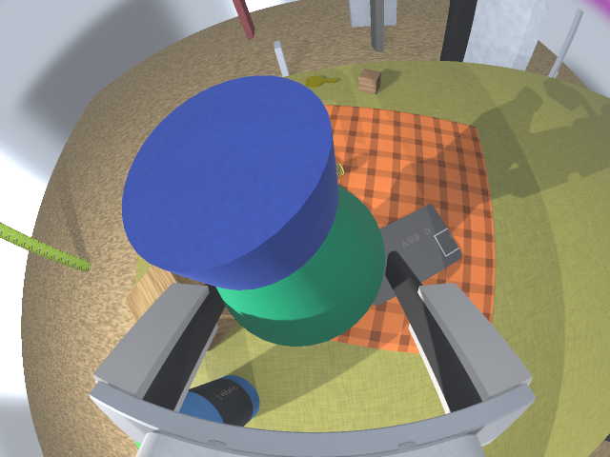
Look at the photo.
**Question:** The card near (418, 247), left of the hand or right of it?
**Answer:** Right.

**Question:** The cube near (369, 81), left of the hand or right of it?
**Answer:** Right.

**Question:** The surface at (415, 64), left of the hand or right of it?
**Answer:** Right.

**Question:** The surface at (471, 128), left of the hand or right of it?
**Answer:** Right.

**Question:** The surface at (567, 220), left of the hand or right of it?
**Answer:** Right.

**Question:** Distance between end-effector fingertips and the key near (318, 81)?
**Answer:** 10 inches.

